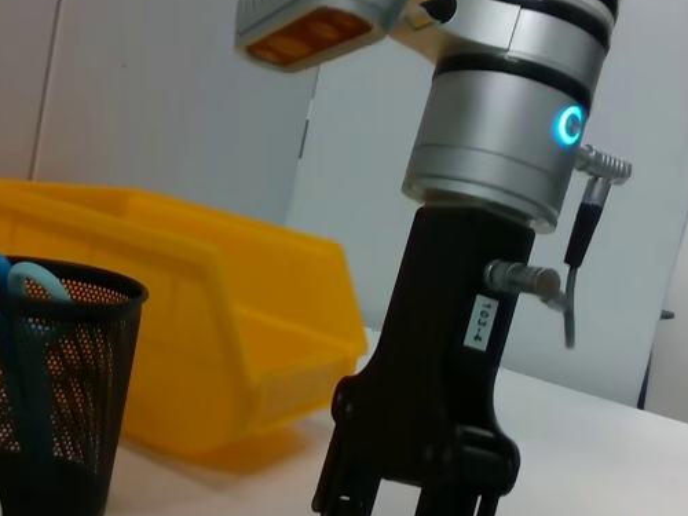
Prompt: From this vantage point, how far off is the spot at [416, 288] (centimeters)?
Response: 28.7

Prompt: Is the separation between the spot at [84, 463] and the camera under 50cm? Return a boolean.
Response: True

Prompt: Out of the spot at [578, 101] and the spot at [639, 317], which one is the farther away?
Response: spot at [639, 317]

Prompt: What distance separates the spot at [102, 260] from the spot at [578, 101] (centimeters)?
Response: 28.7

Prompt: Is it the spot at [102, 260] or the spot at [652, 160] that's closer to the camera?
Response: spot at [102, 260]

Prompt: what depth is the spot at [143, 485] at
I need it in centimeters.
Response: 42.2

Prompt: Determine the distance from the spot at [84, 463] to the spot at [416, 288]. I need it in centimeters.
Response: 16.5

